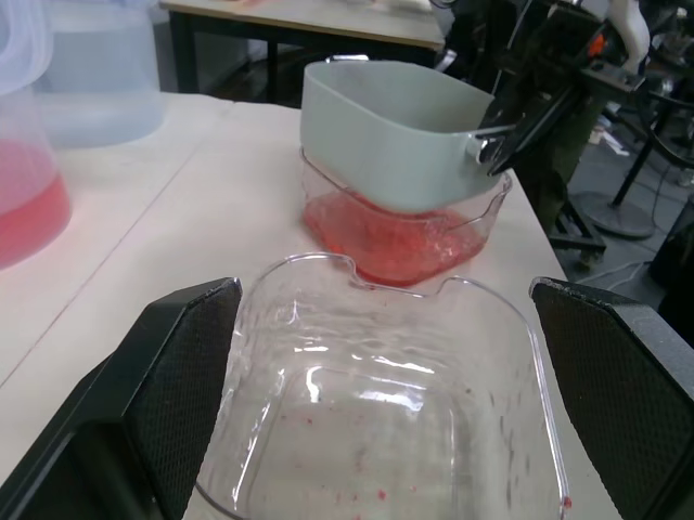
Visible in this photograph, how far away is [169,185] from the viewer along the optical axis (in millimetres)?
436

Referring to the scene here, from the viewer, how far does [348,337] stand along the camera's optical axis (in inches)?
11.62

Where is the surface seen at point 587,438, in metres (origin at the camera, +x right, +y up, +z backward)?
(0.044, -0.033, -0.078)

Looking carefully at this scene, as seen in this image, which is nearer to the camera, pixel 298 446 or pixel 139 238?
pixel 298 446

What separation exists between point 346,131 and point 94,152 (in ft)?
1.105

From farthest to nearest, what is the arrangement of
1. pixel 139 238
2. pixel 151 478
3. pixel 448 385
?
1. pixel 139 238
2. pixel 448 385
3. pixel 151 478

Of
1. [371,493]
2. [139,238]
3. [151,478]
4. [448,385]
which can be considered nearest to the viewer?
[151,478]

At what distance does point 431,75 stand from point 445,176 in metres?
0.146

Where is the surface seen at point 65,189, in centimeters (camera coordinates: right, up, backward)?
(-25.8, 6.6, -38.9)

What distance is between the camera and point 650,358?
0.063 meters

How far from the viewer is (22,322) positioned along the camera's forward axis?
285 millimetres

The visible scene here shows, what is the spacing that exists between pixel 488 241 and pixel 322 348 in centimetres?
21.6

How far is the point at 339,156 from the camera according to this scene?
305mm

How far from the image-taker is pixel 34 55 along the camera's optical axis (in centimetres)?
27.8

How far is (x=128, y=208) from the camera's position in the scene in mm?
399

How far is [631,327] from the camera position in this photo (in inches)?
2.69

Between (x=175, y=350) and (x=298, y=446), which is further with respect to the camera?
(x=298, y=446)

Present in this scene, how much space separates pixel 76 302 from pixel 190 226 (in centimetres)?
11.5

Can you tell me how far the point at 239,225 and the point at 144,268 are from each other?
0.090m

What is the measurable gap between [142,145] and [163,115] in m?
0.082

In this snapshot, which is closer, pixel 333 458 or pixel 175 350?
pixel 175 350

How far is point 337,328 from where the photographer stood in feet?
0.992

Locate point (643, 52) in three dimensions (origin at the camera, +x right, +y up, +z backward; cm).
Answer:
(18.1, 12.8, -25.7)
